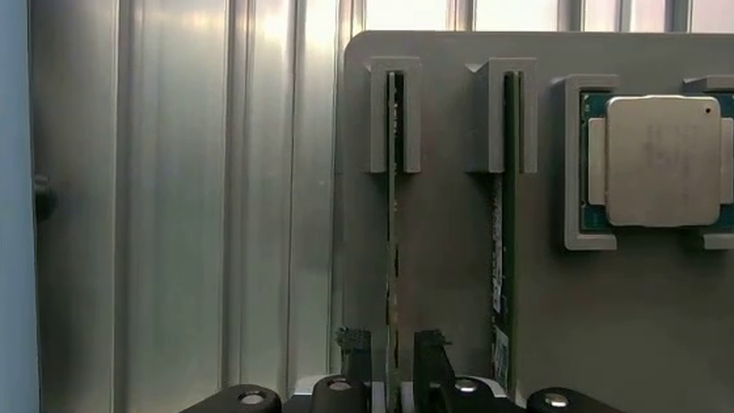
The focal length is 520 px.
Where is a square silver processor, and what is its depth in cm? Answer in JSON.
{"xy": [662, 138], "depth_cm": 16.7}
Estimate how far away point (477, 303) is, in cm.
18.1
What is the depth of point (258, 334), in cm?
19.0
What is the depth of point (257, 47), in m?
0.188
